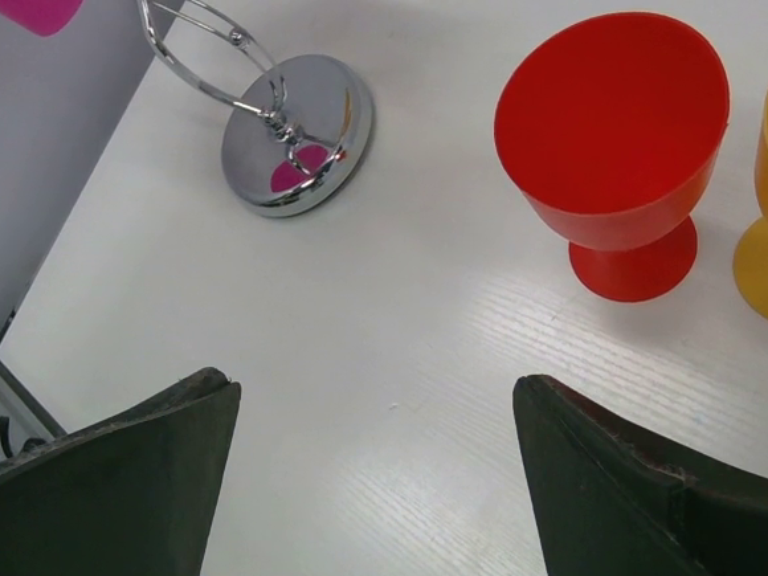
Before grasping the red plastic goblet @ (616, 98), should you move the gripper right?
Yes
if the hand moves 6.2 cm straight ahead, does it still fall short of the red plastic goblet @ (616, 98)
Yes
